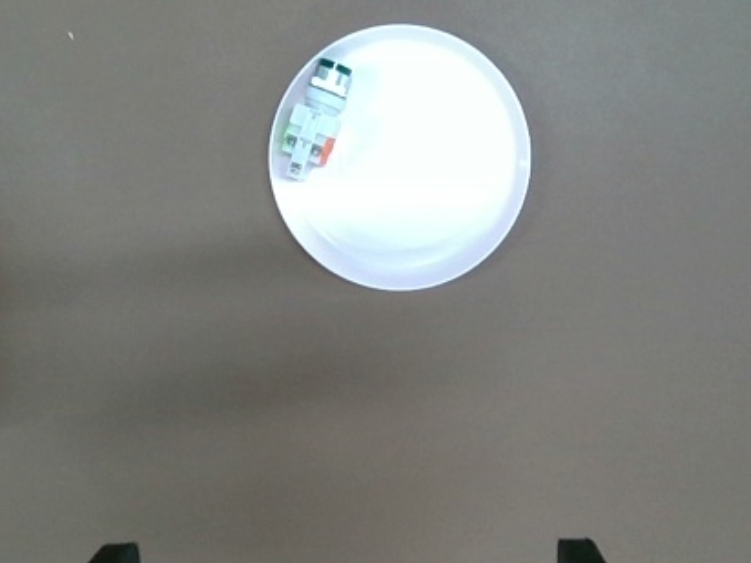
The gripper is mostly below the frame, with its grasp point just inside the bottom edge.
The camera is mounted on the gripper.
side offset from the fingertips to the pink plate at 429,206 - Right 3.9 centimetres
up-down alignment to the pink plate at 429,206, tool frame - Up 8.5 centimetres
the pink plate at 429,206 ahead of fingertips along the approach axis - 36.5 centimetres
